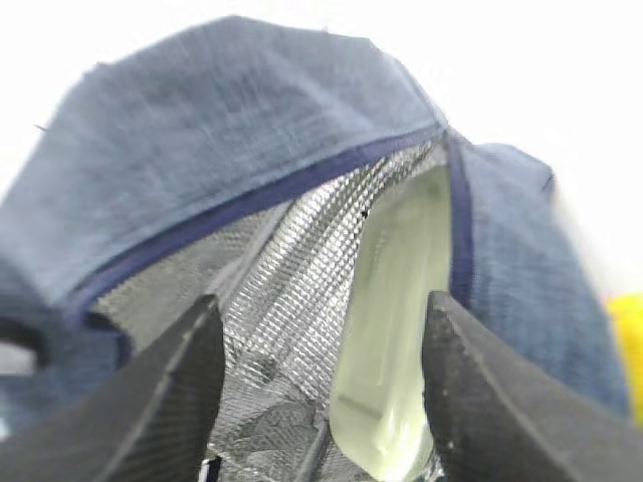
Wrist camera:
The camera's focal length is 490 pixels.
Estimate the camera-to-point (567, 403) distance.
7.4 cm, roughly.

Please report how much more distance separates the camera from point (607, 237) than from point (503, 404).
Around 16.1 cm deeper.

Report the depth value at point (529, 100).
Maybe 30.0 cm.

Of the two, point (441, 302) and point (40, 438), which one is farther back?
Point (441, 302) is the farther one.

